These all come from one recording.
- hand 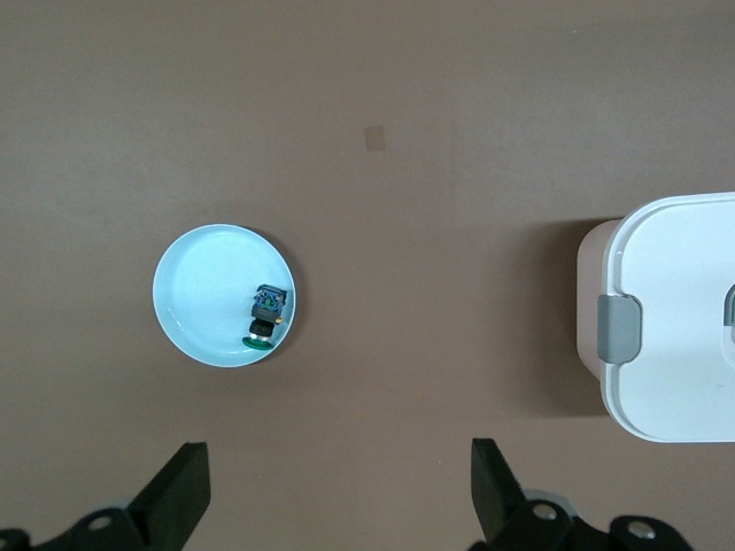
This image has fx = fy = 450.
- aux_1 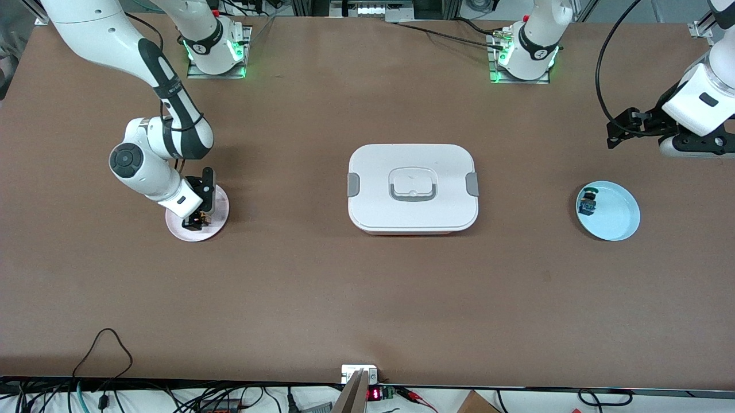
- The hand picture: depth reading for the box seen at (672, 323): 41 centimetres
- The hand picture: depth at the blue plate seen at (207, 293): 58 centimetres
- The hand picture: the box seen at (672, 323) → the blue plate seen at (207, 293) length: 52 centimetres
